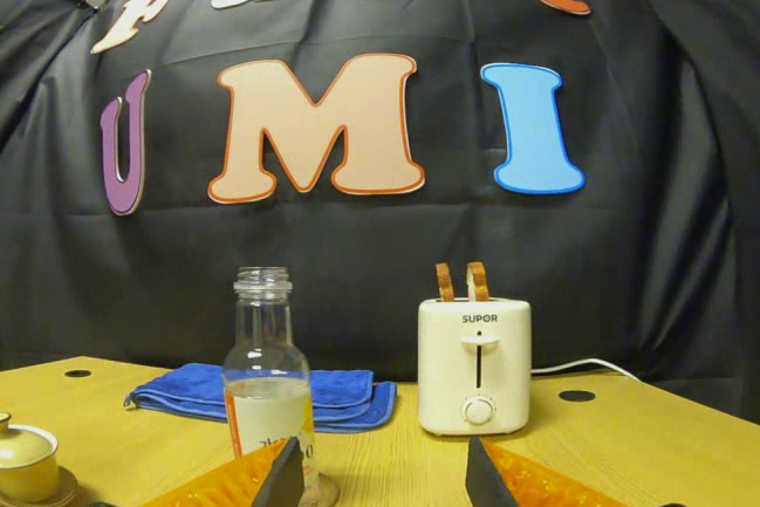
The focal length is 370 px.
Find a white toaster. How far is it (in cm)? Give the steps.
Pixel: (472, 364)
Edges: (417, 366), (531, 366)
Size in the image = 531 - 417 = 114 px
Physical size ≈ 12.0 cm
Depth = focal length × physical size / size in the image = 370 × 12.0 / 114 = 38.9 cm
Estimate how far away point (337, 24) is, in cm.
58.1
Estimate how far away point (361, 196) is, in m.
0.595
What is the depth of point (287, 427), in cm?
22.3
